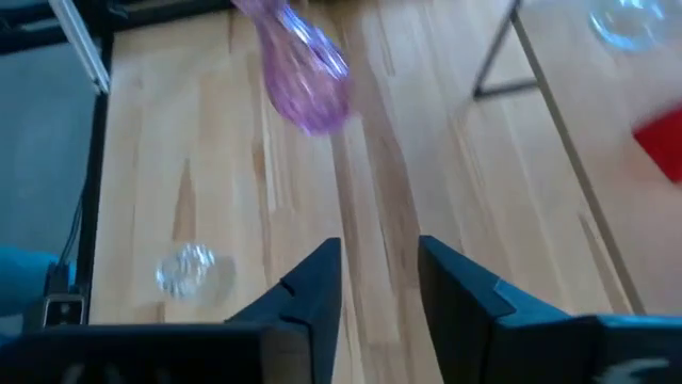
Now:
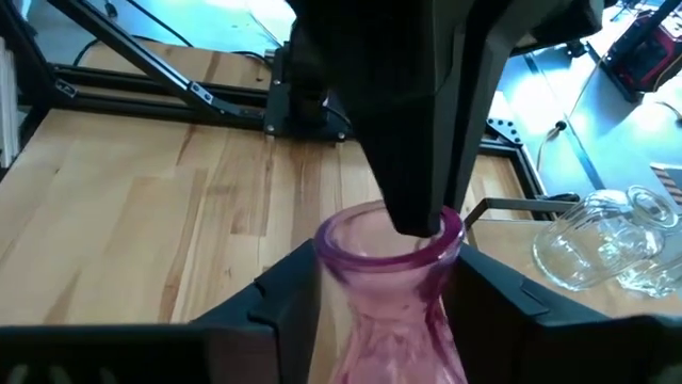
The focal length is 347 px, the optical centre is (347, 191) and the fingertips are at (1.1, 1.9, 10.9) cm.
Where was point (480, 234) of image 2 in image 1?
[528, 23]
